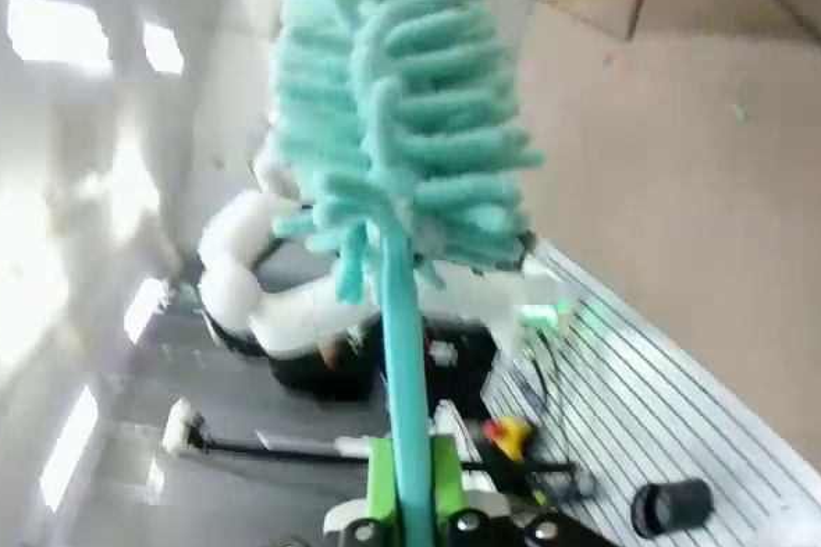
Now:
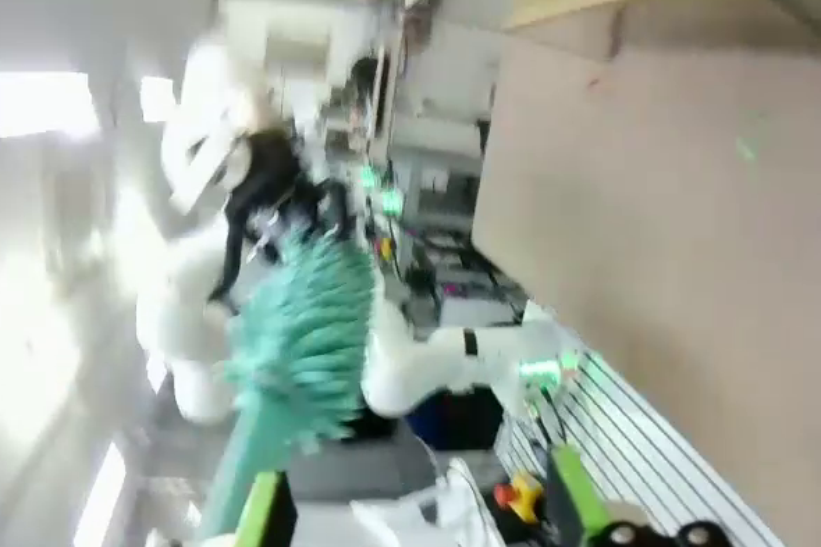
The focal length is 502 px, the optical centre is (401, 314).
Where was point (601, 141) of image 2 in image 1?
[616, 105]
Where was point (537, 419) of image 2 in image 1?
[532, 358]
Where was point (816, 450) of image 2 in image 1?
[789, 340]
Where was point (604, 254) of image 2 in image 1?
[611, 197]
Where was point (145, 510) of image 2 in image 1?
[111, 455]
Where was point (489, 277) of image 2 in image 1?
hidden
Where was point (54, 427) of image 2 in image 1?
[35, 359]
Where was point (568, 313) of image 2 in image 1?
[573, 250]
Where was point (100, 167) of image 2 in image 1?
[108, 108]
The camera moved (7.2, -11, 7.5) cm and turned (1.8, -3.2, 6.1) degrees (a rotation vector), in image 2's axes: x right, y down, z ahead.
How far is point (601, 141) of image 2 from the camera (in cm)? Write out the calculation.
Match in image 1: (616, 105)
Lens distortion: too large to triangulate
Depth by eye ≈ 60.3 cm
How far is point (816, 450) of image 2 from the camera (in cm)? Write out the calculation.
Match in image 1: (789, 340)
Lens distortion: too large to triangulate
Depth by eye ≈ 28.4 cm
